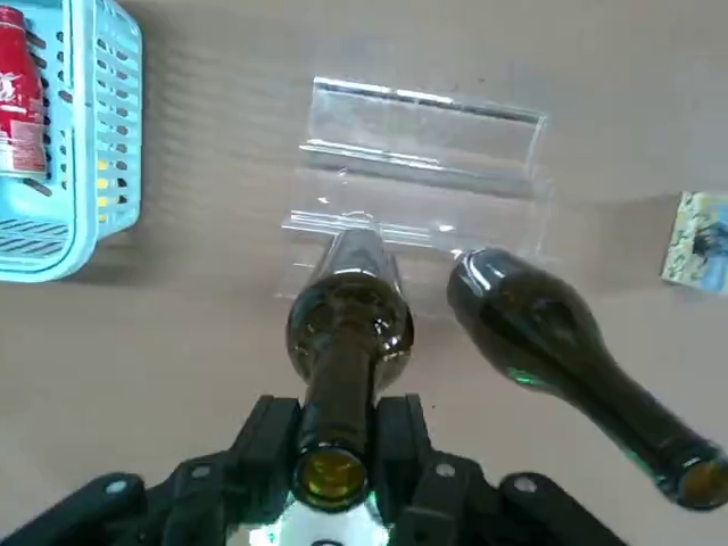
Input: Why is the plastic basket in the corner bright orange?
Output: It isn't orange; it's light blue.
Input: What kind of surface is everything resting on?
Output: A plain, beige-brown flat surface
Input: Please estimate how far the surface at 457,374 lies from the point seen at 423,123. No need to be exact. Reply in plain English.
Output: Taking depth into account, the surface at 457,374 and the point seen at 423,123 are 35 centimeters apart.
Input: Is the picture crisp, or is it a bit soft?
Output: A bit soft, with low detail
